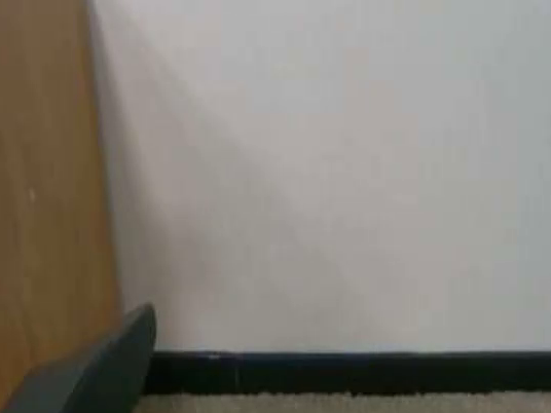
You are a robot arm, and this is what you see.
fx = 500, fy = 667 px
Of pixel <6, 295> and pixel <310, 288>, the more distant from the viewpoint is pixel <310, 288>.
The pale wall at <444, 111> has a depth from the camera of 602 millimetres.
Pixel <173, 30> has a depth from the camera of 599 millimetres.
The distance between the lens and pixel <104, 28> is 604 millimetres.
